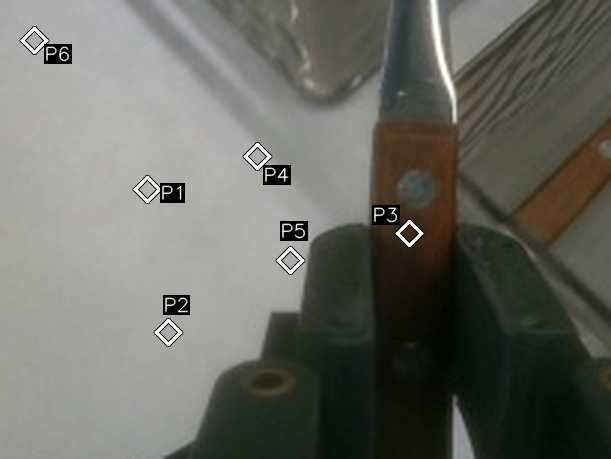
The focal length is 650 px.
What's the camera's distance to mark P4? Somewhere near 0.230 metres.
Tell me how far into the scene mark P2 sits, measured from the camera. Somewhere near 0.216 metres.
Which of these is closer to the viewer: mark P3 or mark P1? It's mark P3.
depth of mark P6 Roughly 0.249 metres from the viewpoint.
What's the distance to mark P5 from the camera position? Close to 0.219 metres.
